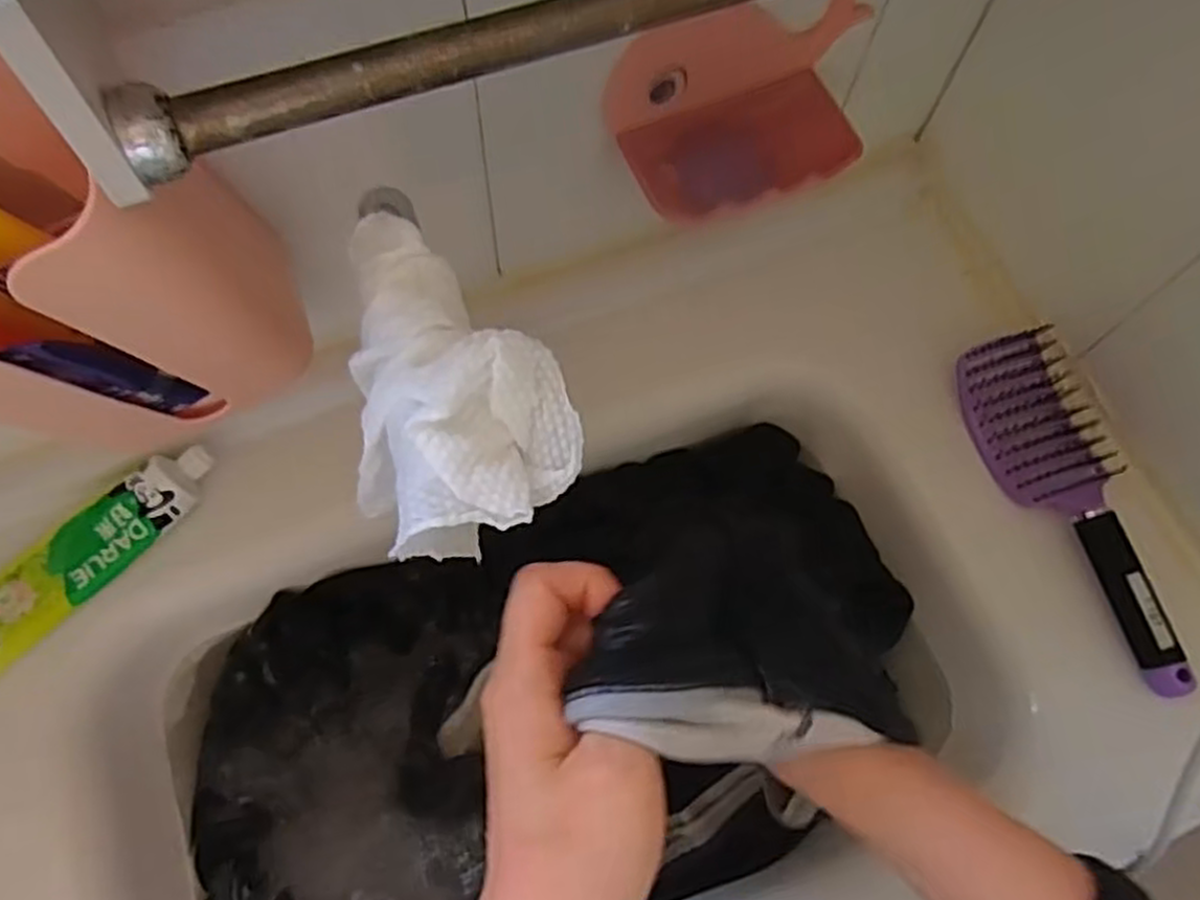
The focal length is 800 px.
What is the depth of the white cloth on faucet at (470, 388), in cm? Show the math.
Edge pixels: (386, 210), (404, 559)
Actual span ≈ 11.9 cm
Span in pixels = √((404 − 386)² + (559 − 210)²) = 349 px
Depth = focal length × actual span ÷ span in pixels = 800 × 11.9 ÷ 349 = 27.3 cm
